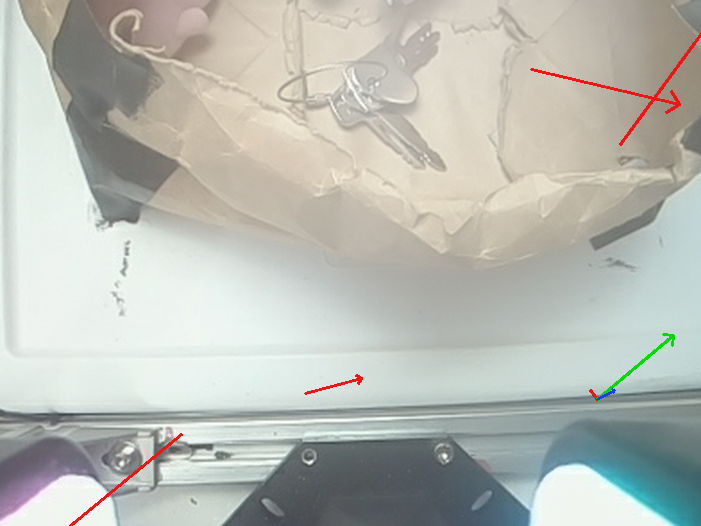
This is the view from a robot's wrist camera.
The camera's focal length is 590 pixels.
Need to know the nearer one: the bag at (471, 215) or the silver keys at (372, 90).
the bag
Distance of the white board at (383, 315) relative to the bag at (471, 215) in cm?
11.7 centimeters
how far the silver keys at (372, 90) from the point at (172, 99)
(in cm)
13.8 centimeters
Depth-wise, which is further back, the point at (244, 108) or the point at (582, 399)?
the point at (582, 399)
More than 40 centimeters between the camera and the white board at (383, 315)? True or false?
false
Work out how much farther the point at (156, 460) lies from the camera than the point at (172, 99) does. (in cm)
10.7 centimeters
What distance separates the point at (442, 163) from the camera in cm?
28.7 centimeters
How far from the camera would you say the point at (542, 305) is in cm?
28.0 centimeters
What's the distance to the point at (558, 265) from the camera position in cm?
28.2 centimeters
